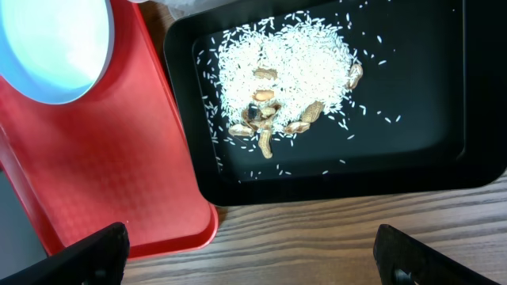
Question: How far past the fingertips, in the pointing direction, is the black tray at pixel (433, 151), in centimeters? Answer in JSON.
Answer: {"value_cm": 14.7}

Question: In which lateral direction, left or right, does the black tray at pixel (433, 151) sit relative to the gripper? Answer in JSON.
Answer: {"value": "right"}

